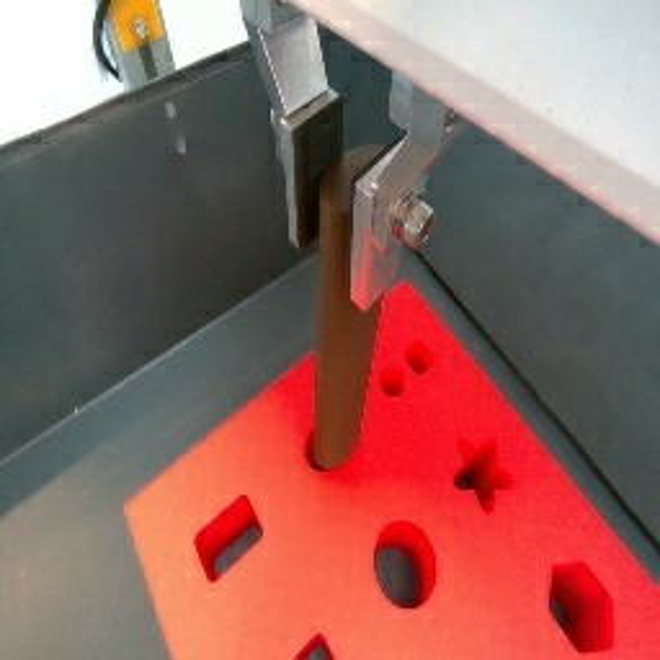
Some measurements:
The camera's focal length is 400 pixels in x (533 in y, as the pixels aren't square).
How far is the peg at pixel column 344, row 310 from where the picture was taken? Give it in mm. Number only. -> 165
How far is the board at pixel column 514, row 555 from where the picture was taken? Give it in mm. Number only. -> 227
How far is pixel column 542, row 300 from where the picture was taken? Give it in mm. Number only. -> 319
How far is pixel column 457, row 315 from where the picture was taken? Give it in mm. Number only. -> 359
